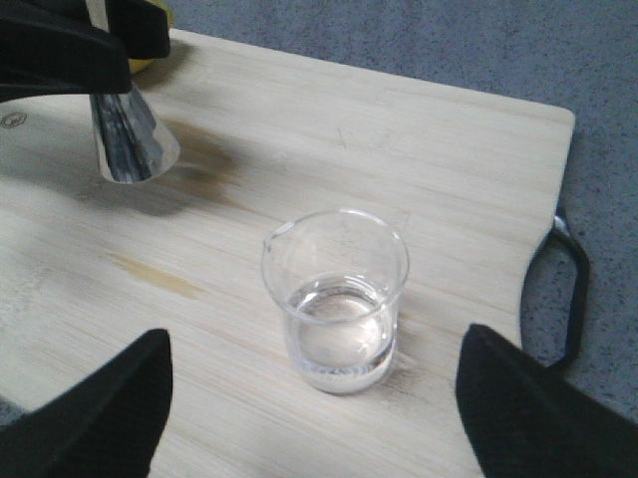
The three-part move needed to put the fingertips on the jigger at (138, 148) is 88 millimetres to the left, 23 millimetres up and 139 millimetres forward.
